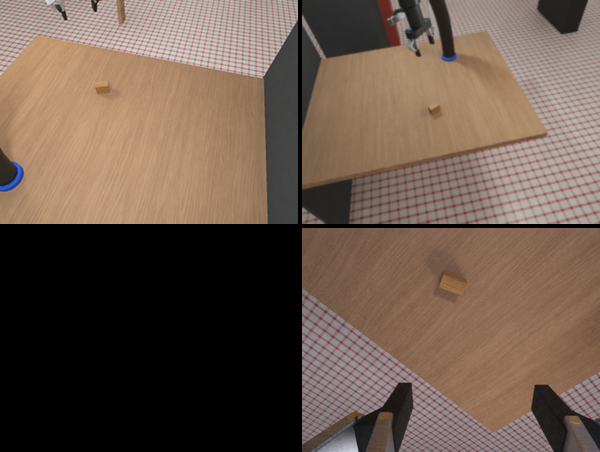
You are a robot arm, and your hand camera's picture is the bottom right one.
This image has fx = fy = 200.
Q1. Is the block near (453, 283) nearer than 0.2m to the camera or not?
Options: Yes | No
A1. No

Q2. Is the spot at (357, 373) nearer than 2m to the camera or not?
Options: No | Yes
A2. Yes

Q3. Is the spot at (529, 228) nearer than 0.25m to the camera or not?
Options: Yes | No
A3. No

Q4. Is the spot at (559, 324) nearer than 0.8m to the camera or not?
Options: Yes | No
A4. Yes

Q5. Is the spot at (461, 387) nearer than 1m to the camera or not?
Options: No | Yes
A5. Yes

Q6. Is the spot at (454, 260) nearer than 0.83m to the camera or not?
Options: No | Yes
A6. Yes

